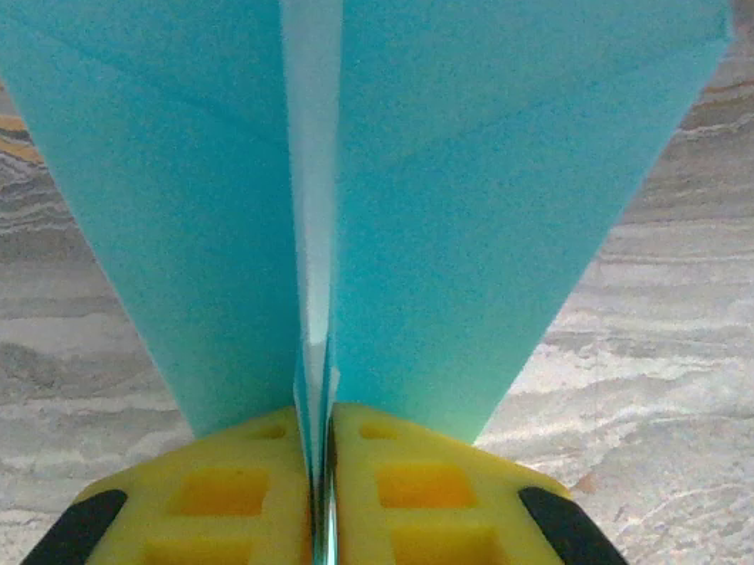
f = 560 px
The arm brings its fingertips to the light cyan-blue creased paper plane at pixel (151, 124) by translating the gripper 2.2 cm to the left, 5.2 cm up and 0.2 cm forward.
